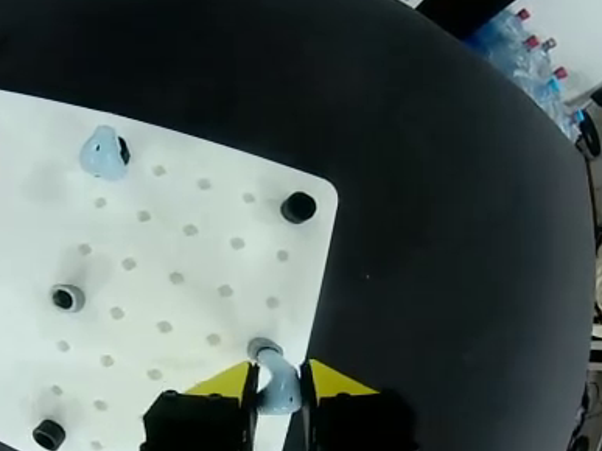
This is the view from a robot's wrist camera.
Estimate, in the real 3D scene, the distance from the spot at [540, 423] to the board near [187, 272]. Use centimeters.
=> 32.0 centimeters.
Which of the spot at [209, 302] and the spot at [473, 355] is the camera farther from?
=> The spot at [473, 355].
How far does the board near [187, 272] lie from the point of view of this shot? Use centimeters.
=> 12.2 centimeters.
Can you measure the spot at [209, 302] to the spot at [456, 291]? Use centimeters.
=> 13.9 centimeters.
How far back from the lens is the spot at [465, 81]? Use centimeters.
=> 22.4 centimeters.
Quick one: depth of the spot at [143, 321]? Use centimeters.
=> 11.2 centimeters.
